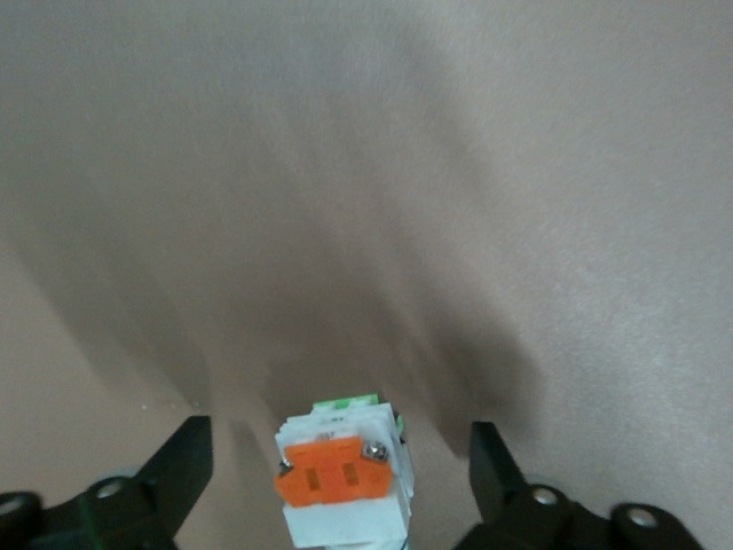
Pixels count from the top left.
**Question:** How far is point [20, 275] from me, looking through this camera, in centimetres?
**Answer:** 16.6

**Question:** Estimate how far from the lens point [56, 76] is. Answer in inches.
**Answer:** 5.9

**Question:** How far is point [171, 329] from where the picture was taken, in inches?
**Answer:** 6.3

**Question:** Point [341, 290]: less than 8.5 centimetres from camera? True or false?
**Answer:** False

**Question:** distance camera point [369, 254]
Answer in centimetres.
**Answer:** 14.2

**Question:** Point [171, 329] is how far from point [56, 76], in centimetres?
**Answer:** 9.4

